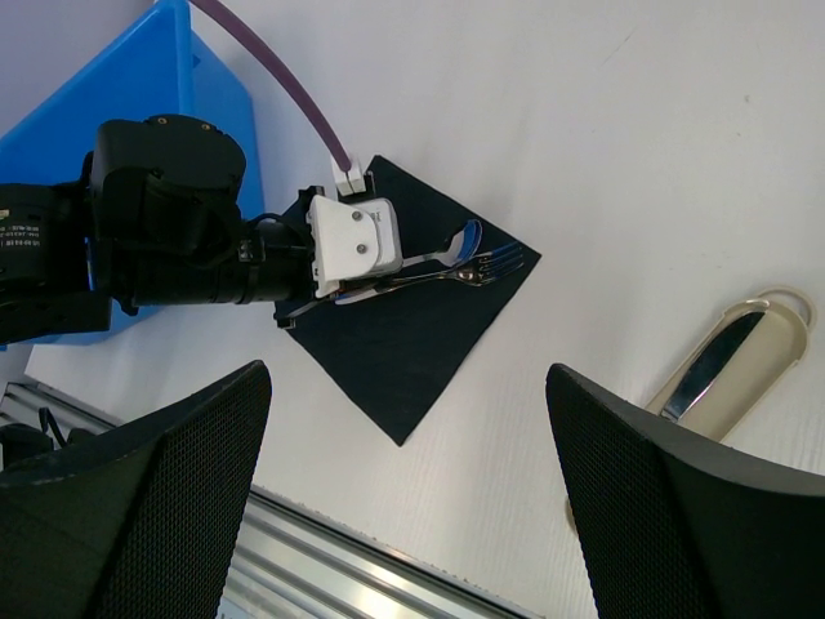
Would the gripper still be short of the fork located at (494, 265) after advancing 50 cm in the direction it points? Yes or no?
No.
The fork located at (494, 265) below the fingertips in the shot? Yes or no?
No.
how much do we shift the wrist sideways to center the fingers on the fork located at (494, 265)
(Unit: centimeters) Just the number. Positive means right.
6.7
